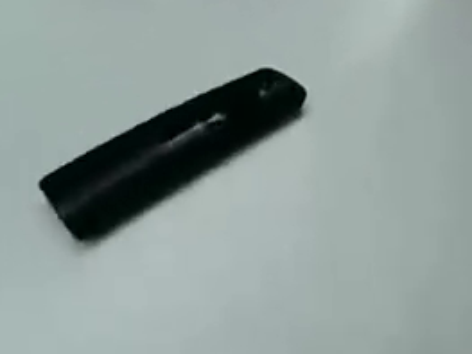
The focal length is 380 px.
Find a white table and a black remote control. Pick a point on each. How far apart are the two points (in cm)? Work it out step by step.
White table: pixel (345, 270), depth ≈ 15.9 cm
Black remote control: pixel (171, 150), depth ≈ 17.9 cm
Difference across the image ≈ 9.5 cm
Depth difference = 17.9 - 15.9 = 2.0 cm
Total distance = √(difference across the image² + depth difference²) = √(9.5² + 2.0²) = 9.7 cm
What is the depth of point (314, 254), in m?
0.16
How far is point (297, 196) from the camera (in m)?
0.18
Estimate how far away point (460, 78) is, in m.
0.28
